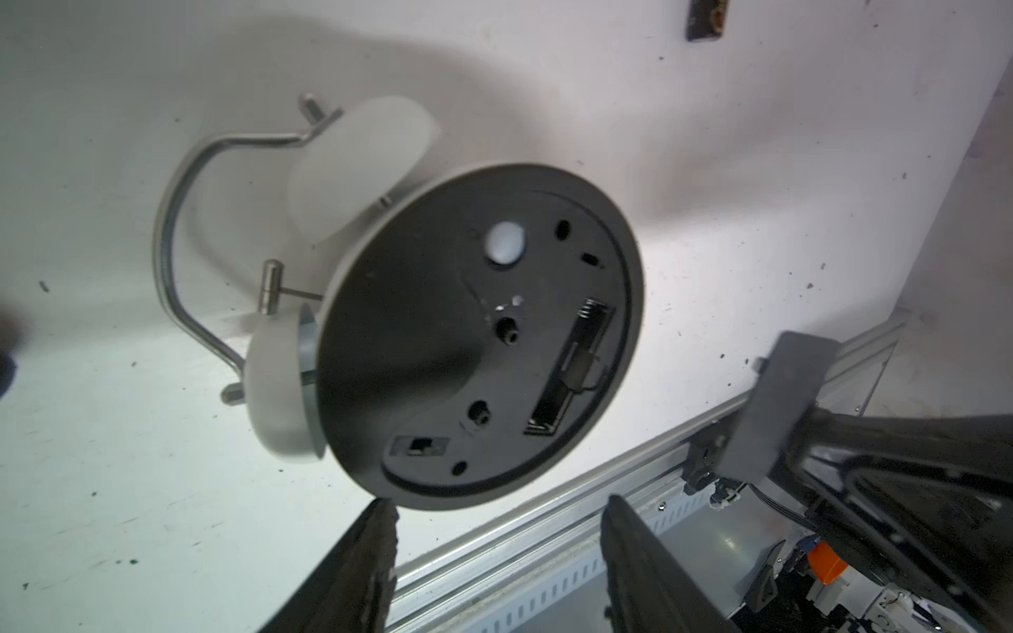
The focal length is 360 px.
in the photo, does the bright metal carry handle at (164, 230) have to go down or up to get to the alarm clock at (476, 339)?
down

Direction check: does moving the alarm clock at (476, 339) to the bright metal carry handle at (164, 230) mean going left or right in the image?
left

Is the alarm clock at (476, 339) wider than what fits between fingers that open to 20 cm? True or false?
false

